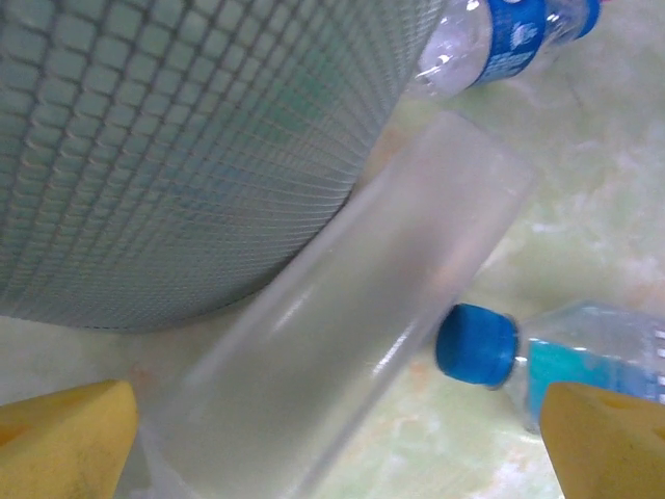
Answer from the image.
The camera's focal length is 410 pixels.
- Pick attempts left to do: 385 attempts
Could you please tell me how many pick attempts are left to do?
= 385 attempts
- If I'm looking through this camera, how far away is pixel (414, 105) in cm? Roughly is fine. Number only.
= 24
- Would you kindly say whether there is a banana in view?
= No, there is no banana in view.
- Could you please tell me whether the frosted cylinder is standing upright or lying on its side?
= The frosted cylinder is lying on its side.
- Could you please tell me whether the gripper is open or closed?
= It is open.
